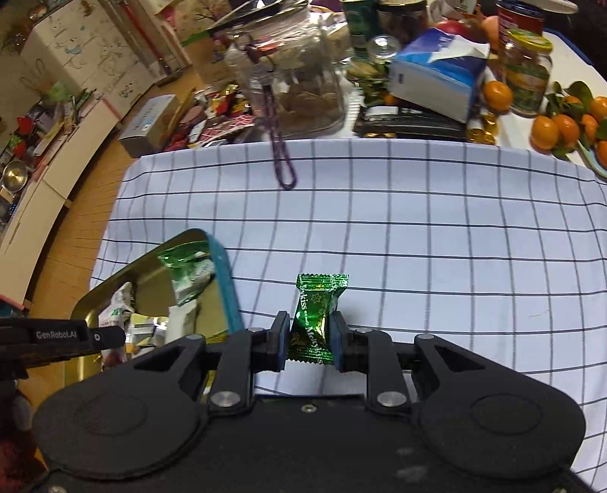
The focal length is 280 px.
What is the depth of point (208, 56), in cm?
44.8
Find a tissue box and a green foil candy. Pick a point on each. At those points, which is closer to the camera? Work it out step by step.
Tissue box: at (439, 72), depth ≈ 24.3 cm
Green foil candy: at (319, 290), depth ≈ 13.8 cm
Comparison: 13.8 < 24.3
Closer: green foil candy
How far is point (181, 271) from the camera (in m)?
0.296
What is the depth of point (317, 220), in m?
0.302
